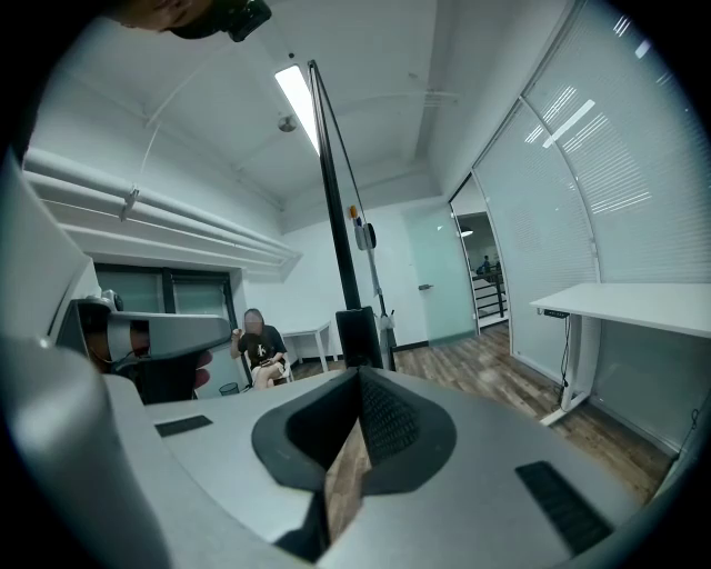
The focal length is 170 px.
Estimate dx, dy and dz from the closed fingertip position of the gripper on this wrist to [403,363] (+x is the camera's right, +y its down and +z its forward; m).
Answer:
(0.675, 1.101, 2.138)

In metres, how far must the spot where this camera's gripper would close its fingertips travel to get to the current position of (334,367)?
2.854

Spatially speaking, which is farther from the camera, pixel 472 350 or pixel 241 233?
pixel 472 350

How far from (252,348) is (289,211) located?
2.649m

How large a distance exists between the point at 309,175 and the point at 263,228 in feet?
4.062

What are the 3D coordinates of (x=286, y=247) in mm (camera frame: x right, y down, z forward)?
(-1106, -571, 2448)

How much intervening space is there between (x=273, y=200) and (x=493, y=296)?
4.640 m

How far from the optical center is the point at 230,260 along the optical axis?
1.920 meters

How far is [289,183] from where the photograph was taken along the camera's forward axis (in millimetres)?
2682

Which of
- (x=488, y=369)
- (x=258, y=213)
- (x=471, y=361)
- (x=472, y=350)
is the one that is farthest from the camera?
(x=258, y=213)

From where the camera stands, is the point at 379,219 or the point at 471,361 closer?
the point at 471,361

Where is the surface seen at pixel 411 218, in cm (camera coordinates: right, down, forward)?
(91.7, -111.7, 266.4)

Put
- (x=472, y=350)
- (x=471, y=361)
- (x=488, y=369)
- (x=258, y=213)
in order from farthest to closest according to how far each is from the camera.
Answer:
(x=258, y=213) > (x=472, y=350) > (x=471, y=361) > (x=488, y=369)

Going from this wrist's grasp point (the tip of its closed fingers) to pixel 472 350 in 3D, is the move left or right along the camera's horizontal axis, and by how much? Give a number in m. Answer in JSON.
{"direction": "right", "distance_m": 1.635}

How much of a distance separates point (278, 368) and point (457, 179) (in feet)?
11.145

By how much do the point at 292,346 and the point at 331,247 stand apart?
6.529ft

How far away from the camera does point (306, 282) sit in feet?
9.808

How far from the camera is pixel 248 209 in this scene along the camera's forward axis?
2.231m

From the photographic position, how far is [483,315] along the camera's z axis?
2.754m

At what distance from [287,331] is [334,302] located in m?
0.932

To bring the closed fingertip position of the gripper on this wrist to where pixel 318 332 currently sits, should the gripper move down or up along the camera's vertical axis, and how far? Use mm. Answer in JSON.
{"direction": "down", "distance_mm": 647}

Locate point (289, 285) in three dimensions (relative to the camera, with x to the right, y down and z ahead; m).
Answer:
(-1.289, 0.018, 3.041)

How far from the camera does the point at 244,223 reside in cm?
215.0

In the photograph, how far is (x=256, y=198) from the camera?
7.956 ft

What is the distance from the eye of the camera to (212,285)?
1861 mm

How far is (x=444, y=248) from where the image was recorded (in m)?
2.549

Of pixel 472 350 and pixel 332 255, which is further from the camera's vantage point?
pixel 332 255
